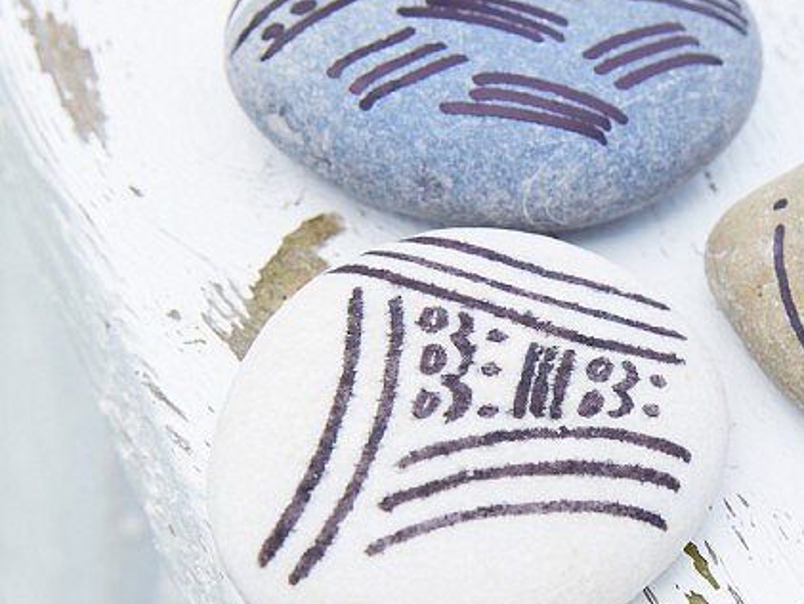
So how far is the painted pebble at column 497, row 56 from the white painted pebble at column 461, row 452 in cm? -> 5.7 centimeters
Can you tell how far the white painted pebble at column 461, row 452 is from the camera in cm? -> 36.1 centimeters
